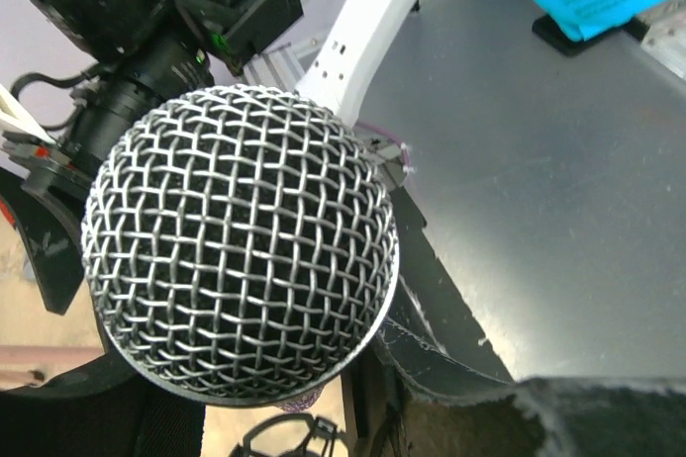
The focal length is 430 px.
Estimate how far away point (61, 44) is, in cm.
57.6
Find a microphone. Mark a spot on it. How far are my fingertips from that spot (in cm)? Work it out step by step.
Where the fingertips would meet: at (284, 295), depth ≈ 14.8 cm
Microphone: at (241, 253), depth ≈ 6.8 cm
Ahead = object depth - fingertip depth = 6.8 - 14.8 = -8.0 cm
Right of the fingertips ≈ -0.3 cm
Down from the fingertips ≈ -2.0 cm
Total distance = √(ahead² + right² + down²) = √((-8.0)² + (-0.3)² + (-2.0)²) = 8.3 cm
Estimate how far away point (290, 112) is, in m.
0.075
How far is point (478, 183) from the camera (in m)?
0.529
